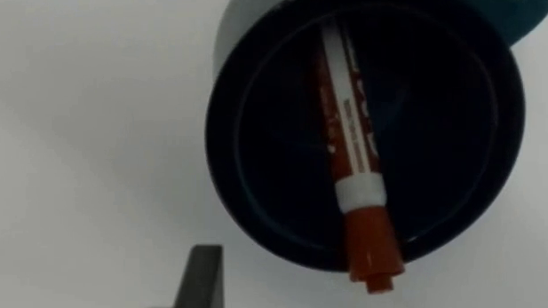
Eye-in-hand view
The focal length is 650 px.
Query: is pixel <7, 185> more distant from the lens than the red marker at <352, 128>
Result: yes
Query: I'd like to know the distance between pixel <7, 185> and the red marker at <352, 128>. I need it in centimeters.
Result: Roughly 16.9 centimeters.
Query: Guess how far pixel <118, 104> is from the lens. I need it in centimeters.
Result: Roughly 28.9 centimeters from the viewpoint.
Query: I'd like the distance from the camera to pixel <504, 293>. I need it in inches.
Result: That's 14.0 inches.
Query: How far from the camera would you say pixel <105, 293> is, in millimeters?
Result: Somewhere near 333 millimeters.
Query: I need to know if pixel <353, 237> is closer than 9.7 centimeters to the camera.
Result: no
